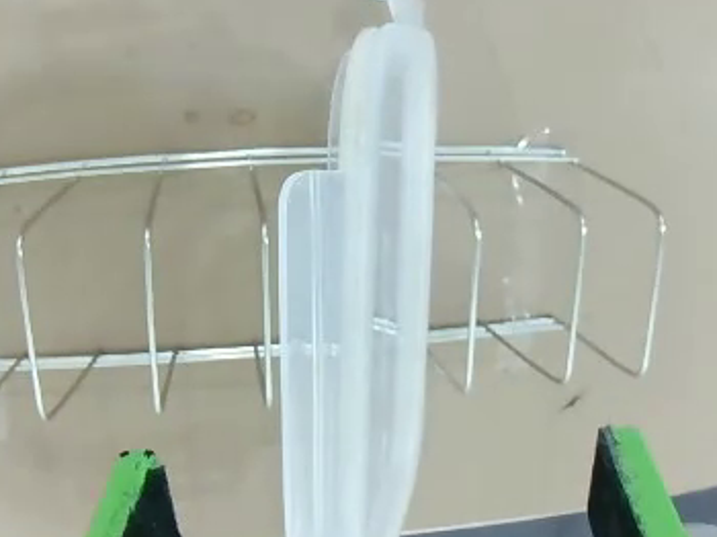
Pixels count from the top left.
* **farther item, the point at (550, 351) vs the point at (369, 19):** point at (550, 351)
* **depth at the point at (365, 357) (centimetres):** 18.3
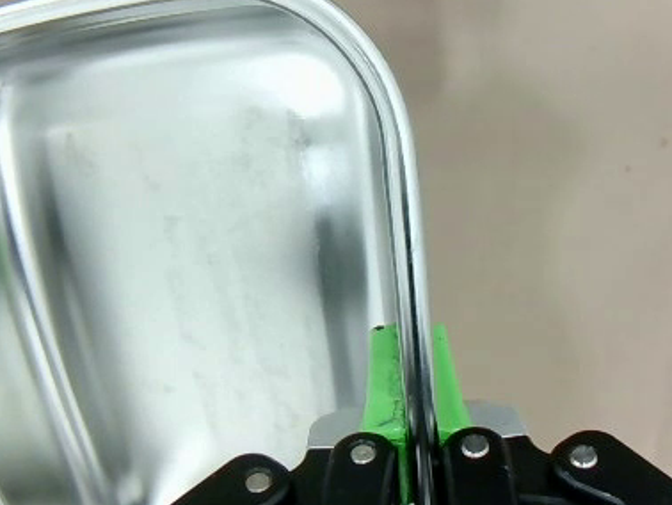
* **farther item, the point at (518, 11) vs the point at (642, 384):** point at (642, 384)
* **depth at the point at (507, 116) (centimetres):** 34.2
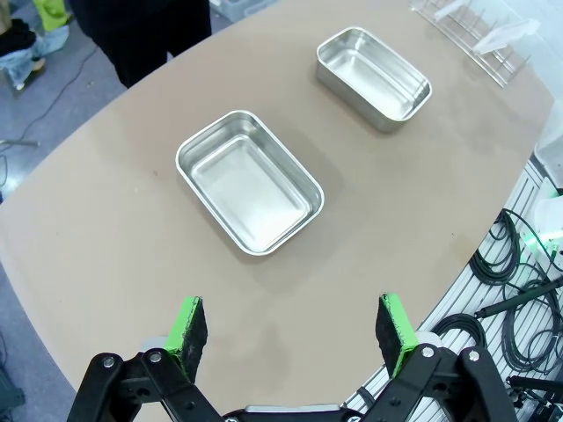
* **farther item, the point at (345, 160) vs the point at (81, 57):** point at (81, 57)
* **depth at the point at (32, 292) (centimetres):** 37.6
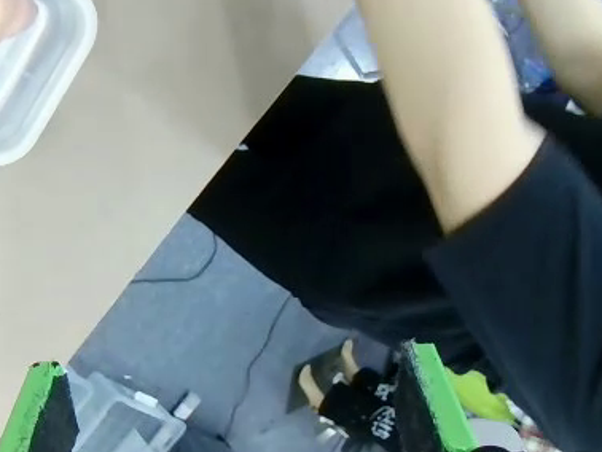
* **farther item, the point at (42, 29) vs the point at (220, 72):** point at (220, 72)
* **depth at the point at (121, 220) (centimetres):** 49.4
